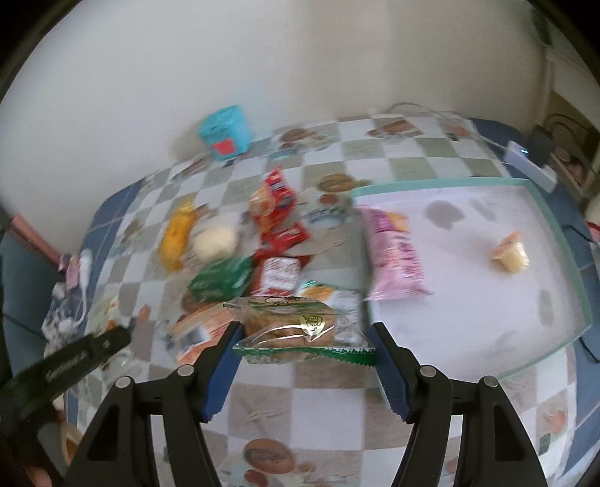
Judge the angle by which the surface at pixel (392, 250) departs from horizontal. ~11 degrees.
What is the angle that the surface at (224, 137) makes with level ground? ~80 degrees.
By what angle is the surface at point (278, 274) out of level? ~18 degrees.
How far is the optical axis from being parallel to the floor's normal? ~37 degrees.
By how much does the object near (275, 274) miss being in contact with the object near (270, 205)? ~4.2 centimeters.
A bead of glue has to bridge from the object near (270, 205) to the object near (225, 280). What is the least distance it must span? ~5.1 centimeters.
